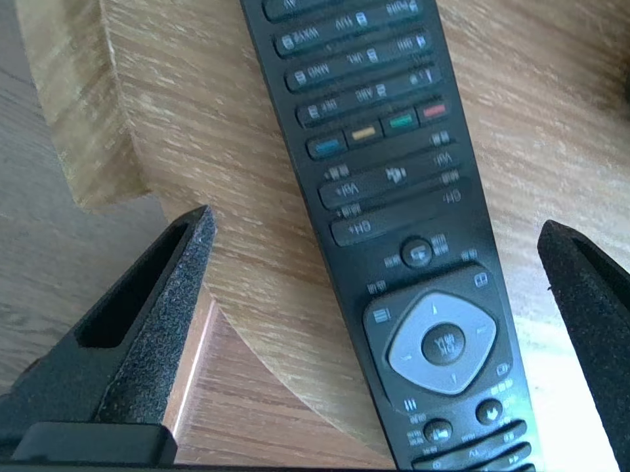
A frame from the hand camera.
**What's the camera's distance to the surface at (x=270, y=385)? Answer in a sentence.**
The image puts the surface at (x=270, y=385) at a depth of 9.4 inches.

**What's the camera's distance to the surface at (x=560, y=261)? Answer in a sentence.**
The image puts the surface at (x=560, y=261) at a depth of 4.1 inches.

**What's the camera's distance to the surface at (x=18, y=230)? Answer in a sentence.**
The image puts the surface at (x=18, y=230) at a depth of 29.6 inches.

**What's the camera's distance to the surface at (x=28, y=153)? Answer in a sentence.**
The image puts the surface at (x=28, y=153) at a depth of 28.8 inches.

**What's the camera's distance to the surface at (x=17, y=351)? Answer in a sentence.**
The image puts the surface at (x=17, y=351) at a depth of 31.0 inches.

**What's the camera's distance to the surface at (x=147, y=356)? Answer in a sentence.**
The image puts the surface at (x=147, y=356) at a depth of 3.5 inches.

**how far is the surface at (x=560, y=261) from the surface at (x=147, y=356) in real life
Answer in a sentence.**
The distance from the surface at (x=147, y=356) to the surface at (x=560, y=261) is 3.9 inches.

